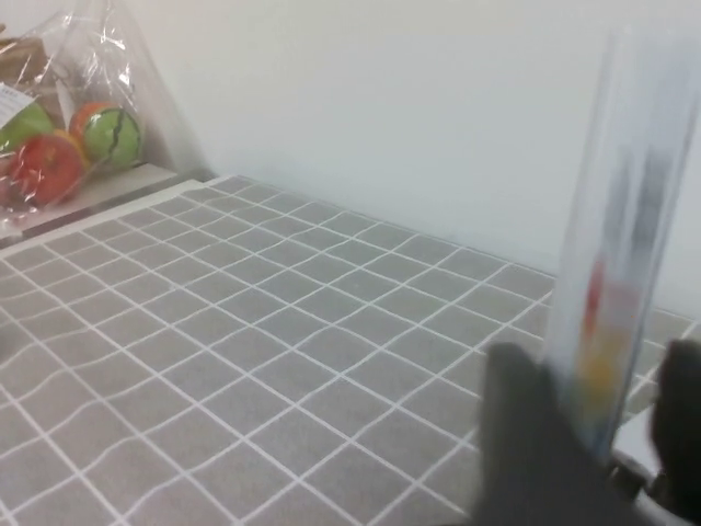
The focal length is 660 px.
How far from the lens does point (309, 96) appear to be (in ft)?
2.416

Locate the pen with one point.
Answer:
(619,241)

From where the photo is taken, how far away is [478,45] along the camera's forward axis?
545 millimetres

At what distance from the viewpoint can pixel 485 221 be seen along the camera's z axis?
2.040ft

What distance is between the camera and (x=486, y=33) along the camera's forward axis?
535 mm

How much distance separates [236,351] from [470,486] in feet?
0.717

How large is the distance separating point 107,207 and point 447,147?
471 millimetres

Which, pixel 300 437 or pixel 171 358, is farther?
pixel 171 358

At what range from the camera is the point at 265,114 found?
2.667ft

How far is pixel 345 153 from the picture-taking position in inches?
28.90

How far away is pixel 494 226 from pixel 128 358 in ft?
1.119

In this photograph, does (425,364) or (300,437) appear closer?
(300,437)

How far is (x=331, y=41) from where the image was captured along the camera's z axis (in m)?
0.672

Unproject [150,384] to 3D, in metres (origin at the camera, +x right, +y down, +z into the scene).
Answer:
(-0.137, 0.082, 0.477)

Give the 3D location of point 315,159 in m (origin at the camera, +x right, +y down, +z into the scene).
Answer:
(-0.030, -0.131, 0.778)

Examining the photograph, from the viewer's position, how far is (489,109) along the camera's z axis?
565 millimetres

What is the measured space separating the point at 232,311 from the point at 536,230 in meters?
0.274

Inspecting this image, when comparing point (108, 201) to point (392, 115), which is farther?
point (108, 201)
